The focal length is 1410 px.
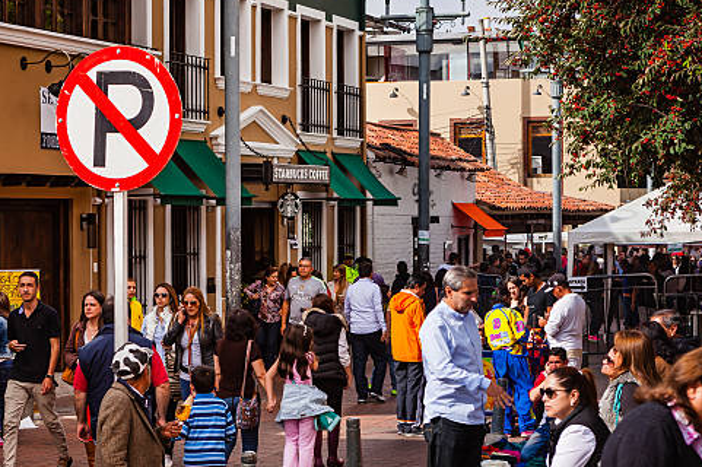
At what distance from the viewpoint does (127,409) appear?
784 cm

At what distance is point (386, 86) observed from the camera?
54.1m

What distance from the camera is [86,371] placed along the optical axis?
36.3 feet

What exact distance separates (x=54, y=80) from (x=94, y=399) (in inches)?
363

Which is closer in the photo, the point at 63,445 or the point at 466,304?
the point at 466,304

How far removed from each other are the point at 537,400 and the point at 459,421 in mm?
2939

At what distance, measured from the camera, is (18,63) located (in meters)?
18.8

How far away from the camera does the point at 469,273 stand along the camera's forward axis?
9820 mm

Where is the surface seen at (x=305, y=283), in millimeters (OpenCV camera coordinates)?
(-648, 721, 20151)

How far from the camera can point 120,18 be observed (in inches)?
837

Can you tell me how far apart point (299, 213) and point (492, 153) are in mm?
26033

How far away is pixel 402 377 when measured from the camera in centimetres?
1609

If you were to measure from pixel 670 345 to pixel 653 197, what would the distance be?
1435 cm

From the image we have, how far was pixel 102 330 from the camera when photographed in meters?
11.6

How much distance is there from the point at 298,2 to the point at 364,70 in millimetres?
3821

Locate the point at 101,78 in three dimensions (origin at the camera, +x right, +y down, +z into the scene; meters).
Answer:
(-1.27, -0.79, 7.15)

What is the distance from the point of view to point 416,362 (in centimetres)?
1589

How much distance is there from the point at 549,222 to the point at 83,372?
37591mm

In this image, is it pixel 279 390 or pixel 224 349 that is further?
pixel 279 390

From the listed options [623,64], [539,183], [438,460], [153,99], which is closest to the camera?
[153,99]

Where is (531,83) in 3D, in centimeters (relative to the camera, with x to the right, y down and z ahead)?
(697, -576, 5432)

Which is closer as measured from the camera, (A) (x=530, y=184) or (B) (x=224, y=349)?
(B) (x=224, y=349)

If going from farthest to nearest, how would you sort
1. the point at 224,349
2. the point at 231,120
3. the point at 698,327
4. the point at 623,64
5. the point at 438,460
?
the point at 698,327, the point at 623,64, the point at 231,120, the point at 224,349, the point at 438,460
